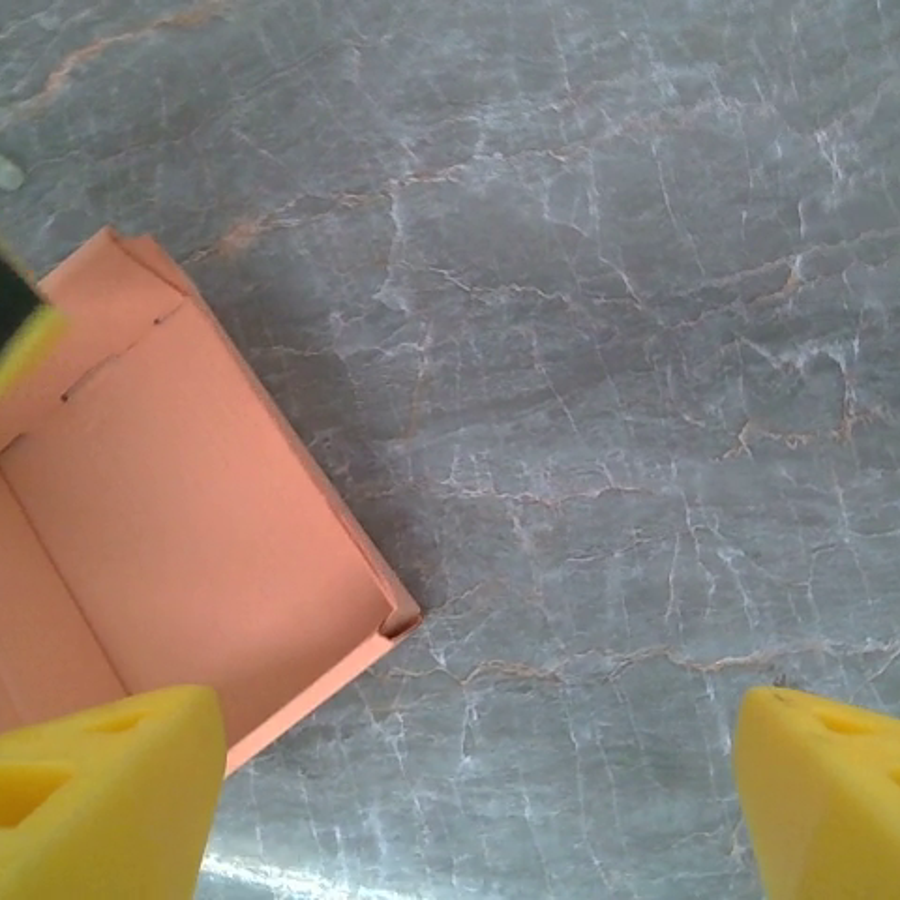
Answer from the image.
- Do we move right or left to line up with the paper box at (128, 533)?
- left
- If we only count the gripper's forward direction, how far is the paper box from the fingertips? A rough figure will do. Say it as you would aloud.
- fifteen centimetres
